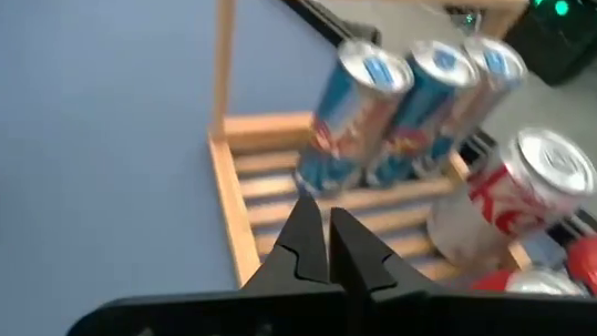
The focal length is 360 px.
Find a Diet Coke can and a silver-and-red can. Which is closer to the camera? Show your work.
Diet Coke can: at (538, 281), depth ~ 18.1 cm
Silver-and-red can: at (528, 189), depth ~ 22.9 cm
Depths: 18.1 < 22.9
Answer: Diet Coke can
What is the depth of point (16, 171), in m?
0.284
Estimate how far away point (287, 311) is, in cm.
3.5
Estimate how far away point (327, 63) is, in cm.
47.1
